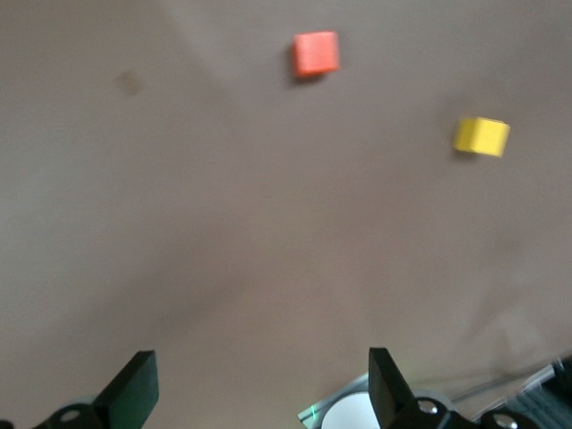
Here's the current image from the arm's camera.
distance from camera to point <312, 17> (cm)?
Estimated at 51.0 centimeters.

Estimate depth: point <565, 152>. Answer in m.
Roughly 0.633 meters from the viewpoint.

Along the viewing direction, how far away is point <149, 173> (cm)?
That's 52.7 centimeters.

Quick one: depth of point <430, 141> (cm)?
Estimated at 58.7 centimeters.

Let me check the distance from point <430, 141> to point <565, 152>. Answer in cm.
Roughly 26.7 centimeters.

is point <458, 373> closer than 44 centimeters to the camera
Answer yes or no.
no

